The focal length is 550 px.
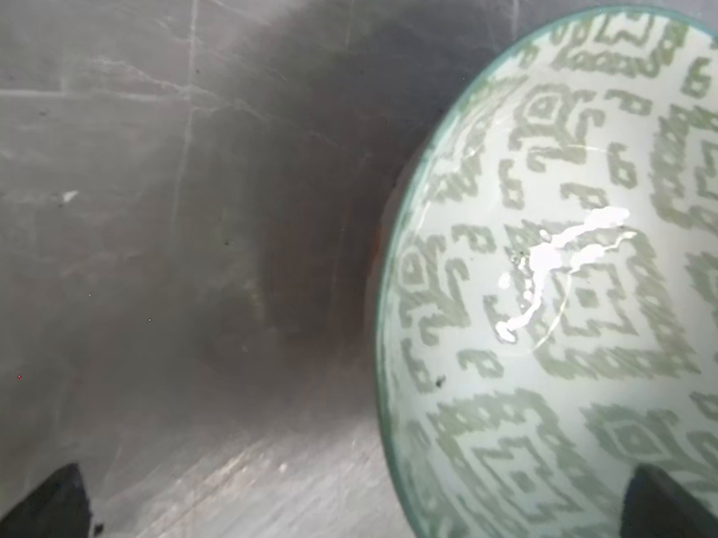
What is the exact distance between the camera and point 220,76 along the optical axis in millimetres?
134

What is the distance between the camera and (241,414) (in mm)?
147

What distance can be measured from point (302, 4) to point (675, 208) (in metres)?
0.11

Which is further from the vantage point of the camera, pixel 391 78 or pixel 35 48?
pixel 391 78

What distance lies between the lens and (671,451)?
0.15 metres

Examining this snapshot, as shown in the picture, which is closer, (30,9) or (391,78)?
(30,9)

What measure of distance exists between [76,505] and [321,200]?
8.2cm

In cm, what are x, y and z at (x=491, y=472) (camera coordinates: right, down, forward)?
(3.2, 4.4, 14.1)

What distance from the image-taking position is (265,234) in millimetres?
143

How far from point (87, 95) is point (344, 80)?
63 mm

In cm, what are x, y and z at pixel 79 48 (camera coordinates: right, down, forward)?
(-6.5, -4.8, 12.3)

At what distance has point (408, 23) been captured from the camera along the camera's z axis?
148 millimetres

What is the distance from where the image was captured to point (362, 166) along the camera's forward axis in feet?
0.49

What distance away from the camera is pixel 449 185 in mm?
144

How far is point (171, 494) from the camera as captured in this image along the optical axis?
0.14m

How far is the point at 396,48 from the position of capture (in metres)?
0.15

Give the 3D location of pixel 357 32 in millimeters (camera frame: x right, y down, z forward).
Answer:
(-1, -61, 144)

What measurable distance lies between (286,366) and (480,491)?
5.4cm

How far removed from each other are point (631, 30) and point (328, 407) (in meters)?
0.11
